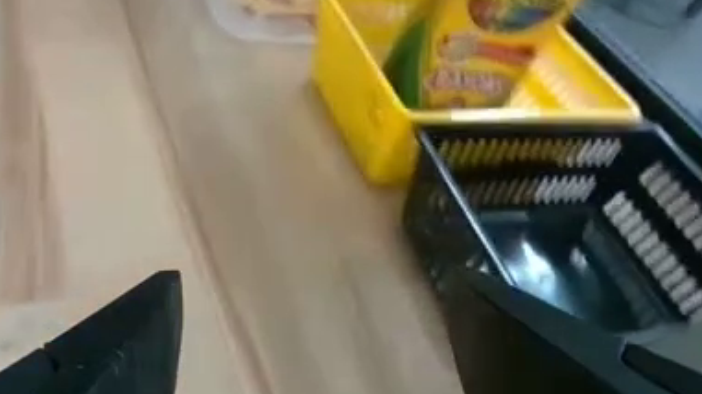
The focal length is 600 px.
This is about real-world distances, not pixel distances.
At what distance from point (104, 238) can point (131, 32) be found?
143 millimetres

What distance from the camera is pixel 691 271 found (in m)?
0.313

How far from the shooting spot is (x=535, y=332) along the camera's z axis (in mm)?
83

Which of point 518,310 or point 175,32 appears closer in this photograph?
point 518,310

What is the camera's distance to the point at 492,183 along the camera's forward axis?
0.306 metres

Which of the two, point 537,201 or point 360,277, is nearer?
point 360,277

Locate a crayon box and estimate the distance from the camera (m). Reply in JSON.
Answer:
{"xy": [494, 10], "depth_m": 0.303}

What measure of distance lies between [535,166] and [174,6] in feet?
0.730

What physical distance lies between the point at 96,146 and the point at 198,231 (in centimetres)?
6.2

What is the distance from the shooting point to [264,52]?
0.348 meters

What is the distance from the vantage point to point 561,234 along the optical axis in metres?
0.335

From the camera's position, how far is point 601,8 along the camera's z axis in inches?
111.24

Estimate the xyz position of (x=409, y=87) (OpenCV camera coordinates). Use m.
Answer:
(0.030, -0.059, 0.327)

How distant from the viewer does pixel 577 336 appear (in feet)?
0.270

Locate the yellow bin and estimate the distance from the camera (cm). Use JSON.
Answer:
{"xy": [371, 76], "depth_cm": 27.8}

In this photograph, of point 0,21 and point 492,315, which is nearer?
point 492,315

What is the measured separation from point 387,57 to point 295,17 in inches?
2.71

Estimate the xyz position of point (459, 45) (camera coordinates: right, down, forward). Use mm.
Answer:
(53, -77, 311)

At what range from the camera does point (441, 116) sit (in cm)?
26.3
